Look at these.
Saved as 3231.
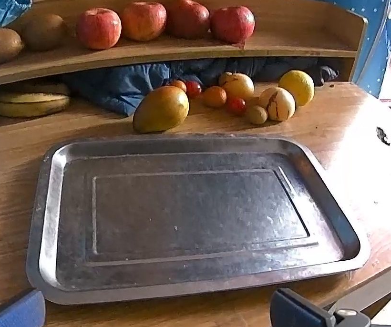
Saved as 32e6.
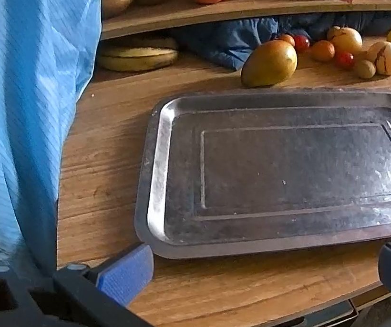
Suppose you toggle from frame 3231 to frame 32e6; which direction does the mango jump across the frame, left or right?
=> Right
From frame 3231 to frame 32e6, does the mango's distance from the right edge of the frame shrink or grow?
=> Shrink
